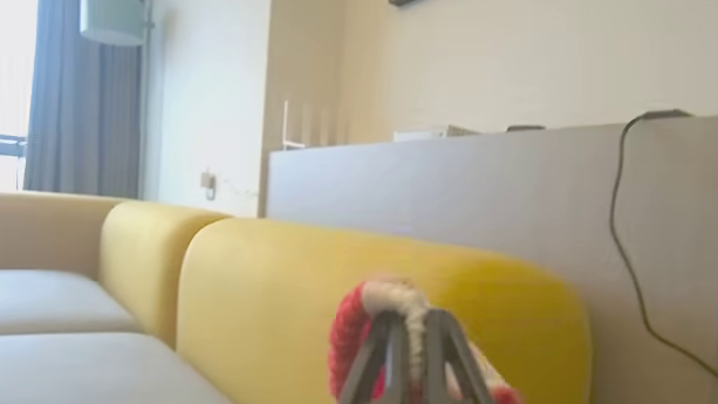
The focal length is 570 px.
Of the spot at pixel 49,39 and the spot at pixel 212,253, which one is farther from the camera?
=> The spot at pixel 49,39
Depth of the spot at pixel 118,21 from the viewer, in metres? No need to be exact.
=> About 3.1 meters
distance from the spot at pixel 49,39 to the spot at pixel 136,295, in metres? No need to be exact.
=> About 2.2 meters
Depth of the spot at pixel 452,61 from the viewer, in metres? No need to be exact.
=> About 1.6 meters
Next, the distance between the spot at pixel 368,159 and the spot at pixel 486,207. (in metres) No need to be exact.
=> About 0.4 meters
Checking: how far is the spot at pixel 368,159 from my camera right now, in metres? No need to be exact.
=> About 1.4 meters
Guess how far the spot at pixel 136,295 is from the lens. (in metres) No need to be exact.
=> About 1.9 meters
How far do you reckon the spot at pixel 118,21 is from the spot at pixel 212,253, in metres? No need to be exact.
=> About 2.1 meters
